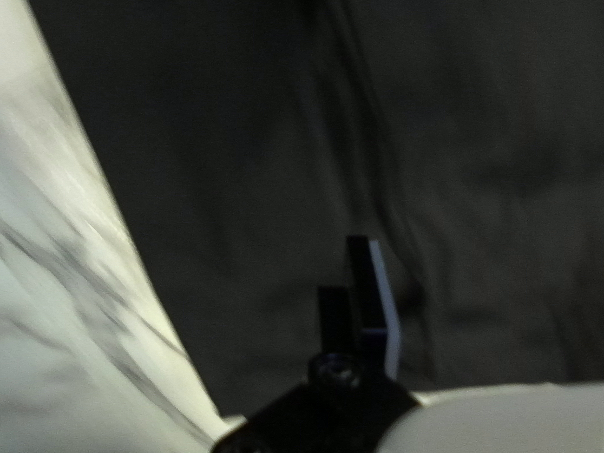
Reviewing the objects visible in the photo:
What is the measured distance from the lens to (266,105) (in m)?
0.25

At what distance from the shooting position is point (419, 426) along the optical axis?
3.04 inches

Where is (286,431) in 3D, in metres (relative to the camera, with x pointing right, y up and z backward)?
(-0.003, -0.035, -0.099)

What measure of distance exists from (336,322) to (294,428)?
0.101 feet

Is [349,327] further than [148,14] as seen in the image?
No

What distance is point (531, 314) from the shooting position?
10.54 inches

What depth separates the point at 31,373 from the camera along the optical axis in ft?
1.26

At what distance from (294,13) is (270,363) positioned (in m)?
0.18

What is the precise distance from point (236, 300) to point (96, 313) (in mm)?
98

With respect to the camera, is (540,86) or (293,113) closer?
(540,86)

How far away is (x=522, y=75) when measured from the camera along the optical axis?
0.718ft

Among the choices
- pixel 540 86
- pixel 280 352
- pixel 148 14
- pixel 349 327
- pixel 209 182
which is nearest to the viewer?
pixel 349 327

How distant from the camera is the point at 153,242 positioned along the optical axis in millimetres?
293

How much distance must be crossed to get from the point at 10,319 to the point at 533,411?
0.35 m

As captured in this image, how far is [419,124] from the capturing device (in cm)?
23.3

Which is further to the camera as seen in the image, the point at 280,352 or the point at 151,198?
the point at 280,352

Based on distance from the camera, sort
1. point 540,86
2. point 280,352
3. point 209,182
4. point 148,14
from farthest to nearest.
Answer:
point 280,352
point 209,182
point 148,14
point 540,86

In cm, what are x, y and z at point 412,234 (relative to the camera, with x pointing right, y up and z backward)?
(4.8, -0.3, -25.7)

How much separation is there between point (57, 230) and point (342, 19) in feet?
0.62

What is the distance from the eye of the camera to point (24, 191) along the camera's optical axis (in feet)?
1.01

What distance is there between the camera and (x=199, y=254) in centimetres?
29.0

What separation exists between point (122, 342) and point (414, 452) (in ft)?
1.01

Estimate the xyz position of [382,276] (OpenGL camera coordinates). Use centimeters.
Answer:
(1.8, -1.1, -13.1)
